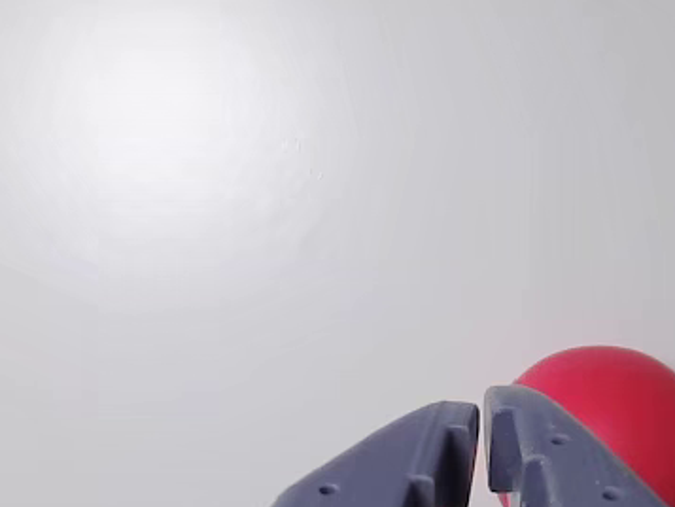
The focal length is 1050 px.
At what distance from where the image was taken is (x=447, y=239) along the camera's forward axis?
30.4 cm

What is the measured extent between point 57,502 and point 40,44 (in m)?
0.14

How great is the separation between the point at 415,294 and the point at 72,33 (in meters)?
0.14

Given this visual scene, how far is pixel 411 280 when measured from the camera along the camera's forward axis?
0.30 meters

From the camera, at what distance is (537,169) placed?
0.997 feet

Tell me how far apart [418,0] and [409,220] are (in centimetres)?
6.8

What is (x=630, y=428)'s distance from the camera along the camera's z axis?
0.811 feet

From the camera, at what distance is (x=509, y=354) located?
300 millimetres

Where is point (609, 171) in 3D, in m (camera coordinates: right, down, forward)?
(0.081, -0.024, 0.303)

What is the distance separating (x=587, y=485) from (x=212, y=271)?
0.21 m

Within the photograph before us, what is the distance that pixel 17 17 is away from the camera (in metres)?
0.32

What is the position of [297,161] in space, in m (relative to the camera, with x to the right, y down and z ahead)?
(-0.012, -0.027, 0.308)

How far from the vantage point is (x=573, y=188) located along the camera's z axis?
303 millimetres

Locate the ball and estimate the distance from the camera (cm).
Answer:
(628, 419), 24.9 cm

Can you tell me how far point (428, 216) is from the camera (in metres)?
0.30
